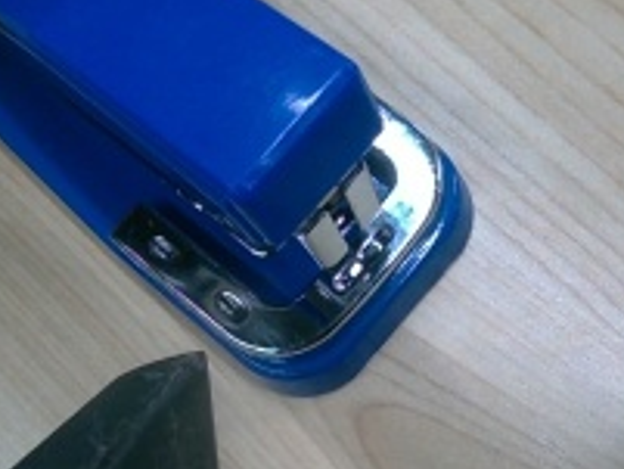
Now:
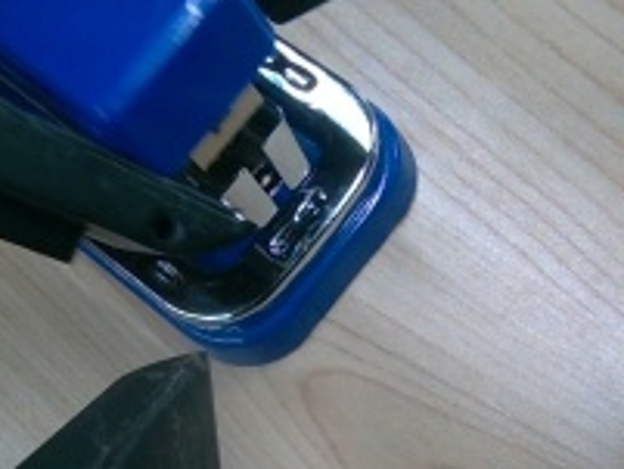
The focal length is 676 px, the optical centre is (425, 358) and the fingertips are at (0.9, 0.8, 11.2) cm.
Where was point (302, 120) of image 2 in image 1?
[372, 161]
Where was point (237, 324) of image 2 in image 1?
[297, 357]
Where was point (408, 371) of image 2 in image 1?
[461, 406]
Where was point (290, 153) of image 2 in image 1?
[366, 197]
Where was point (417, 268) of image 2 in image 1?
[472, 305]
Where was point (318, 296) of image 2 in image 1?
[375, 330]
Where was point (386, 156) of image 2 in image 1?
[447, 196]
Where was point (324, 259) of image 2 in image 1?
[384, 295]
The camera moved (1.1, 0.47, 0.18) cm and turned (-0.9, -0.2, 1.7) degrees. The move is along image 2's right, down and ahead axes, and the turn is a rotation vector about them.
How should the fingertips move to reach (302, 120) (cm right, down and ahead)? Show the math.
Match in image 1: (372, 161)
Lens distortion: small
Without the rotation = (372, 161) rotated by (0.9, 0.2, -1.7) degrees = (368, 151)
Shift in x = 368 − 302 = 66 px
Pixels from centre = 368 − 425 = -57 px
Depth = (focal length × move right − pixels from centre × move ahead) ÷ shift = (676 × 1.1 − (-57) × 0.18) ÷ 66 = (743.6 − (-10.26)) ÷ 66 = 753.86 ÷ 66 = 11.4 cm
Right of the camera = (x − centre x) × depth ÷ focal length = (302 − 425) × 11.4 ÷ 676 = -2.1 cm
Down from the camera = (y − centre y) × depth ÷ focal length = (120 − 358) × 11.4 ÷ 676 = -4.0 cm
From the fingertips = (right, down, depth) − fingertips = (-2.1, -4.0, 11.4) − (0.9, 0.8, 11.2) = (-3.0, -4.8, 0.2) cm
Would the fingertips close on that exact spot? no
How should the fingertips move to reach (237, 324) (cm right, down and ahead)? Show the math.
Match in image 1: (297, 357)
Lens distortion: small
Without the rotation = (297, 357) rotated by (0.9, 0.2, -1.7) degrees = (299, 350)
Shift in x = 299 − 237 = 62 px
Pixels from centre = 299 − 425 = -126 px
Depth = (focal length × move right − pixels from centre × move ahead) ÷ shift = (676 × 1.1 − (-126) × 0.18) ÷ 62 = (743.6 − (-22.68)) ÷ 62 = 766.28 ÷ 62 = 12.4 cm
Right of the camera = (x − centre x) × depth ÷ focal length = (237 − 425) × 12.4 ÷ 676 = -3.4 cm
Down from the camera = (y − centre y) × depth ÷ focal length = (324 − 358) × 12.4 ÷ 676 = -0.6 cm
From the fingertips = (right, down, depth) − fingertips = (-3.4, -0.6, 12.4) − (0.9, 0.8, 11.2) = (-4.3, -1.4, 1.2) cm
Would the fingertips close on that exact spot? no
